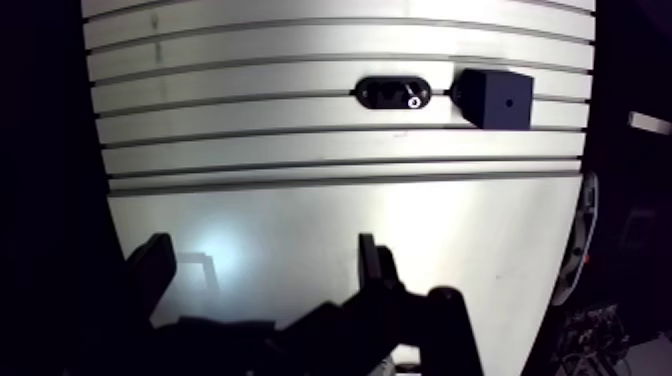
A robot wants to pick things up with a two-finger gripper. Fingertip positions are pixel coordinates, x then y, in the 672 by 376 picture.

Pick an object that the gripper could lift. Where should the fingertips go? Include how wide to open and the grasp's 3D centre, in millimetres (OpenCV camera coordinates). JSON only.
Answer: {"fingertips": [[411, 73], [412, 121]], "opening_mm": 65, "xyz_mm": [106, -134, 491]}

